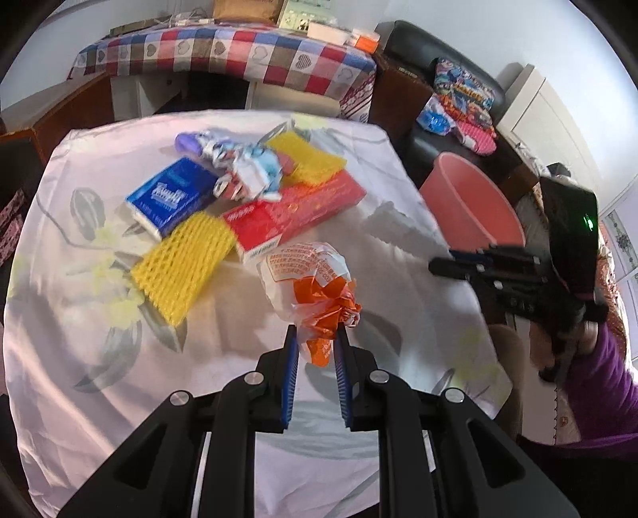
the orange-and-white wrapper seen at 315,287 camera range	11.7cm
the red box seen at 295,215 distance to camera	20.2cm
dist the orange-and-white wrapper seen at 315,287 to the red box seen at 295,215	10.3cm
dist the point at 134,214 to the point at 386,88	82.0cm
